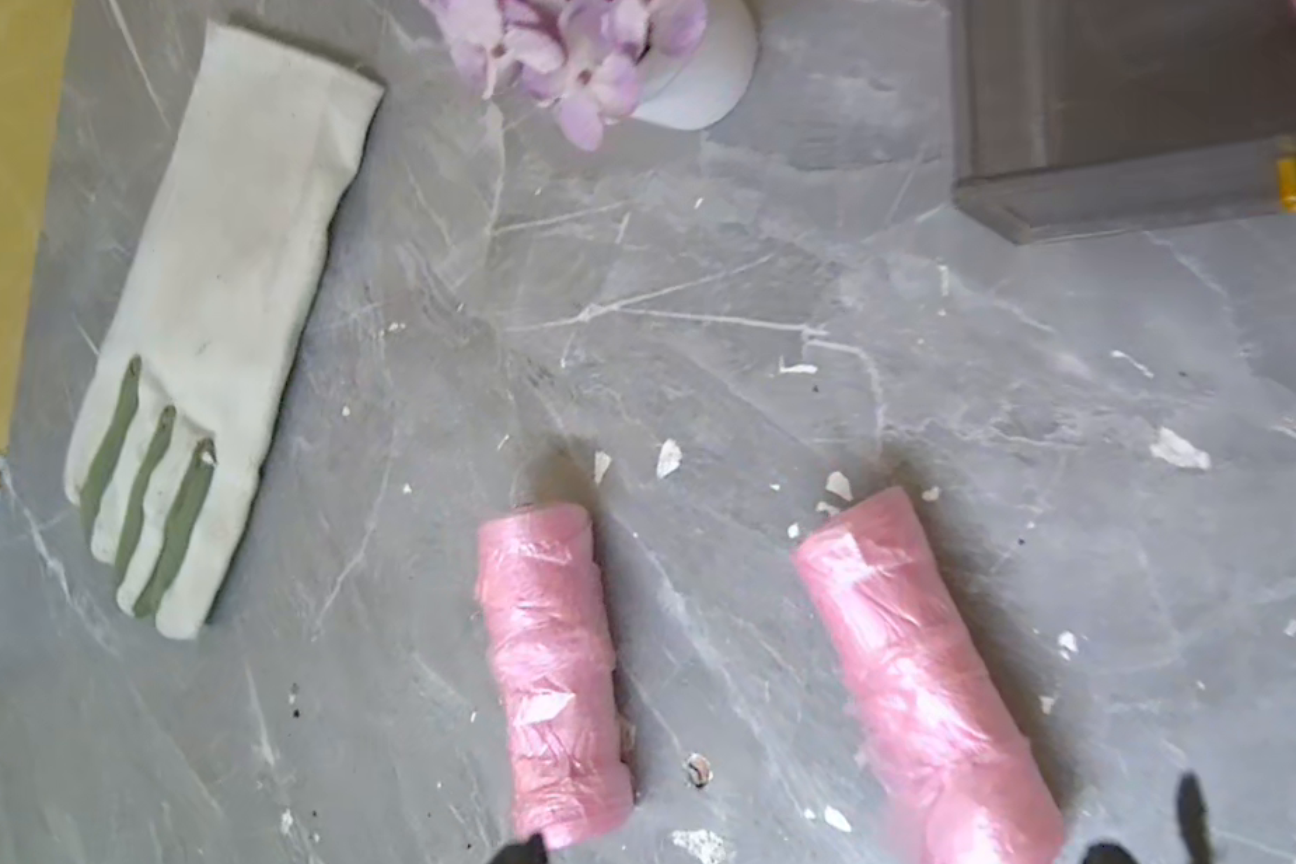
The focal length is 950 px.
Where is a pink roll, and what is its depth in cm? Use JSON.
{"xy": [980, 828], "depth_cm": 24.1}
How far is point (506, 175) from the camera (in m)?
0.385
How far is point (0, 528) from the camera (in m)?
0.538
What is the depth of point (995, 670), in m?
0.275
